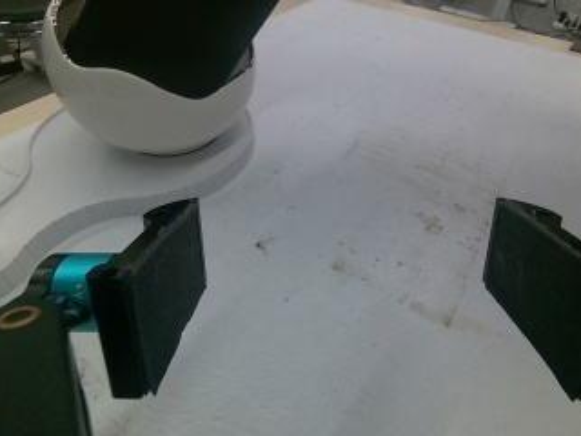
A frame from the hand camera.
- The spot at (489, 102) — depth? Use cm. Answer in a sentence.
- Judging by eye, the spot at (489, 102) is 40 cm from the camera.
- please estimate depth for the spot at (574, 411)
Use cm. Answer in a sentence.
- The estimated depth of the spot at (574, 411) from the camera is 18 cm.
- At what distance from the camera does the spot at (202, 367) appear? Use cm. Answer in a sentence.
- The distance between the lens and the spot at (202, 367) is 20 cm.
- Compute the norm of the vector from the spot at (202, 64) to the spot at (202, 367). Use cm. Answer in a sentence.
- The distance from the spot at (202, 64) to the spot at (202, 367) is 18 cm.
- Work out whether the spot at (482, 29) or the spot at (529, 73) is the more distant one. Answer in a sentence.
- Seen from the camera, of the spot at (482, 29) and the spot at (529, 73) the further one is the spot at (482, 29).
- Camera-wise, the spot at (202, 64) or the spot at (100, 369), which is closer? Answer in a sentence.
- Of the spot at (202, 64) and the spot at (100, 369), the one in front from the camera's view is the spot at (100, 369).
